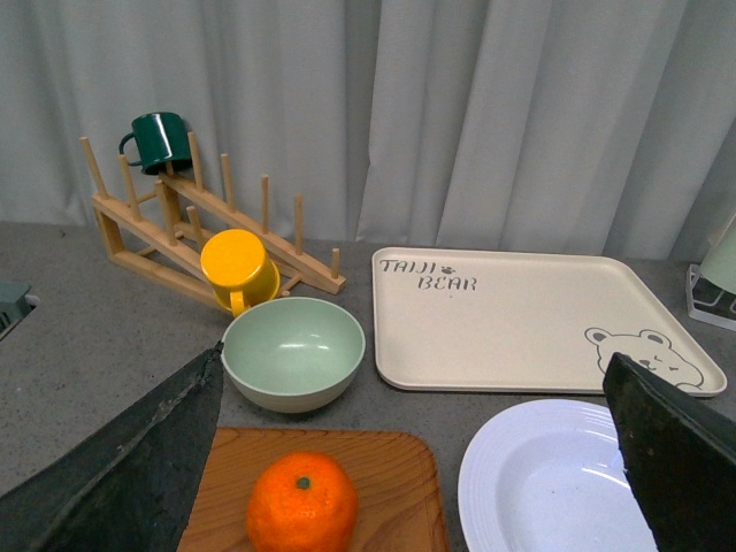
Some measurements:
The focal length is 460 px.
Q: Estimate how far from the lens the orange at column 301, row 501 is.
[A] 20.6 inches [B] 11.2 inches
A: B
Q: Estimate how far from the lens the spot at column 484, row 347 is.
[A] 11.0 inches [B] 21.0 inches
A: B
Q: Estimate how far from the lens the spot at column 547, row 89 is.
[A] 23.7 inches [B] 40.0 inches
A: A
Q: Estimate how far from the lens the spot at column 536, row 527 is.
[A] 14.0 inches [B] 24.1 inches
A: A
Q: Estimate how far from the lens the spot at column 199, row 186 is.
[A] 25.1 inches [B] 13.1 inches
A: A
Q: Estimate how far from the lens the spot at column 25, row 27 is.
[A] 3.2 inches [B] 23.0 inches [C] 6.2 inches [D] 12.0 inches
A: B
